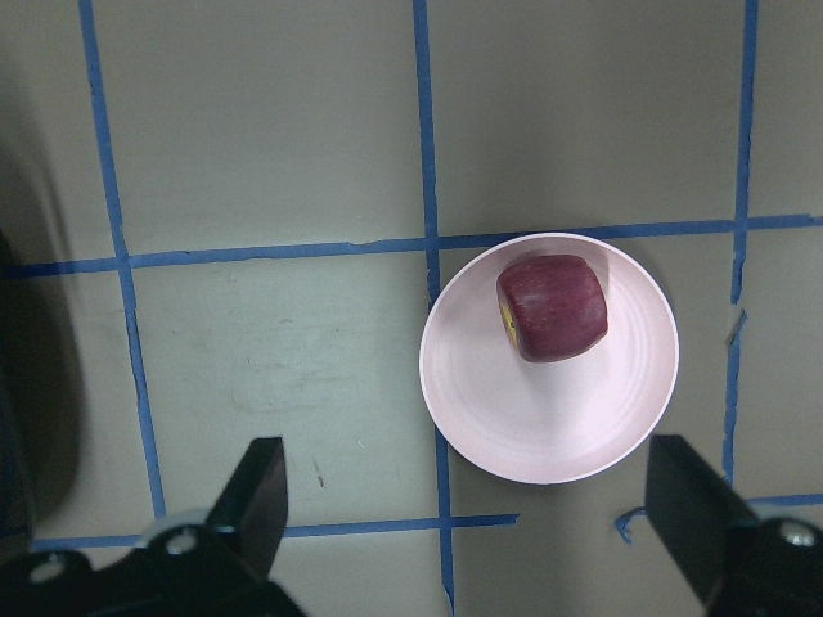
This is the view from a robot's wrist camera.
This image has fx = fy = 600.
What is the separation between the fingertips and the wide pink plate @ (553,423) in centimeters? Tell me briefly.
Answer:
Approximately 34.4 centimetres.
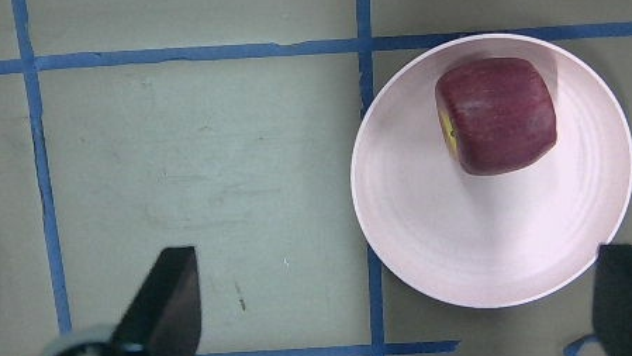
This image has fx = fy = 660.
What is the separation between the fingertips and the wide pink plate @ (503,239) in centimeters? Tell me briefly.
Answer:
Approximately 34.9 centimetres.
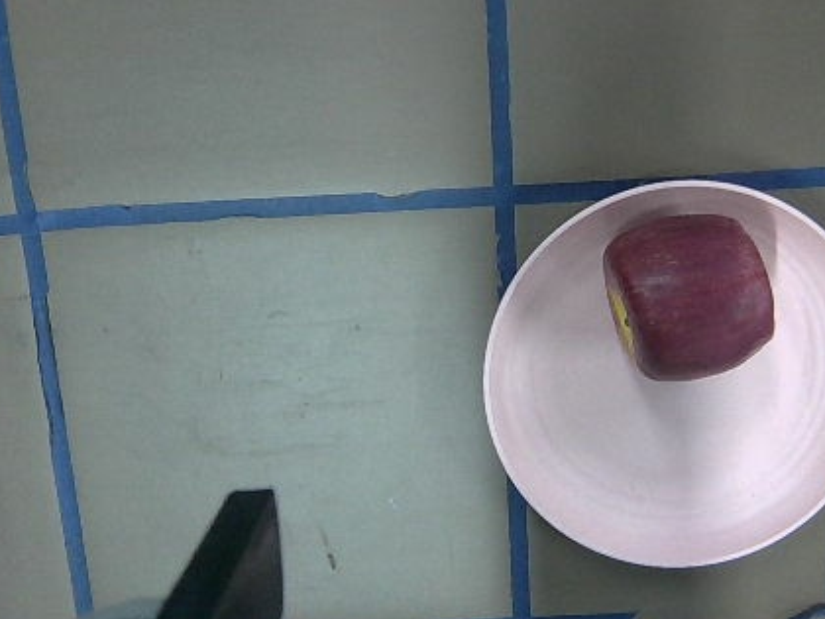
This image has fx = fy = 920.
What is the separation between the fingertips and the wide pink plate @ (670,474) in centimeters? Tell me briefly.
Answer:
Approximately 33.8 centimetres.
